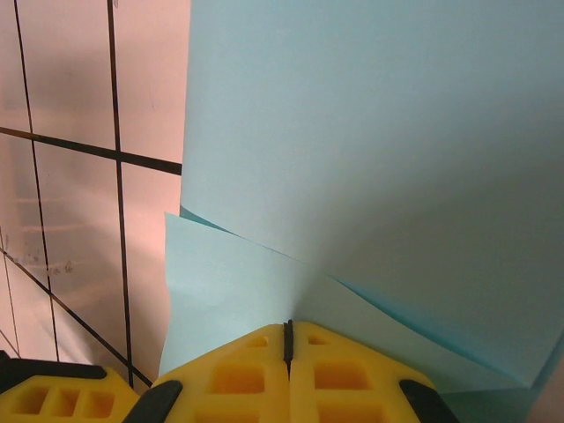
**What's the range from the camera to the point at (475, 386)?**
Its depth is about 6.8 centimetres.

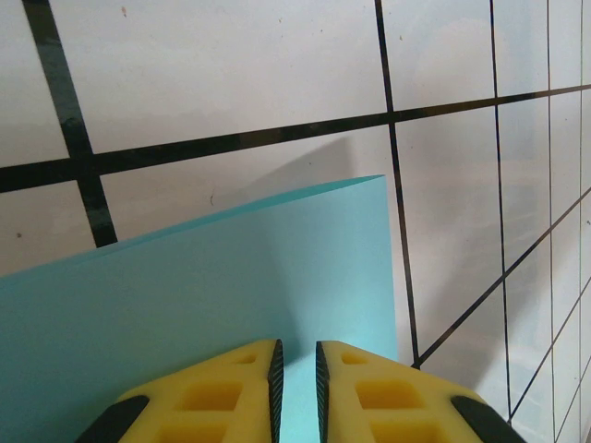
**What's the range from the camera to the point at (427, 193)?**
Its depth is about 14.8 centimetres.

